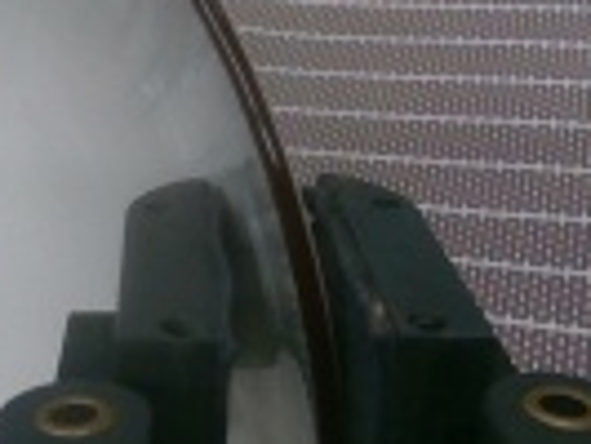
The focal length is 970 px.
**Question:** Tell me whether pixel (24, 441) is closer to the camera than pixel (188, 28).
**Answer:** yes

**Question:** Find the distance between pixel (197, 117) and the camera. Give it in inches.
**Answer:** 3.8

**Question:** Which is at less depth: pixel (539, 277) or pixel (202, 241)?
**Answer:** pixel (202, 241)

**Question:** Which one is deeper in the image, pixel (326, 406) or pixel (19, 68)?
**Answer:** pixel (19, 68)

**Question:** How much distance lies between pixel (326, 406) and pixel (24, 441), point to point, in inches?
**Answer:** 1.1

